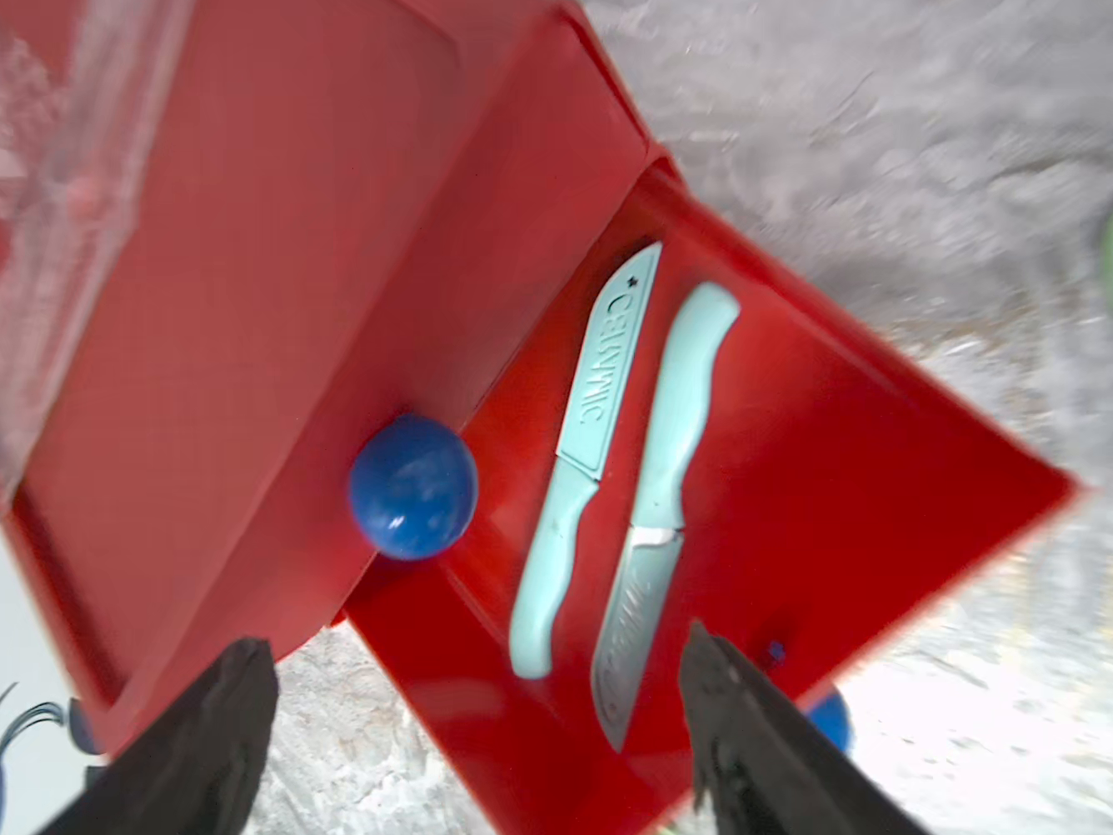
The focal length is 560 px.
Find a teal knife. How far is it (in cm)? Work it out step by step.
Pixel: (623, 297)
Edges: (523, 677), (632, 255)
Apparent size = √((632 − 523)² + (677 − 255)²) = 436 px
Actual size ≈ 16.9 cm
Depth = focal length × actual size ÷ apparent size = 560 × 16.9 ÷ 436 = 21.7 cm
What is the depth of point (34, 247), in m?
0.155
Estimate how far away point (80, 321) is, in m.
0.144
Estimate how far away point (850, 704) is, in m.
0.249
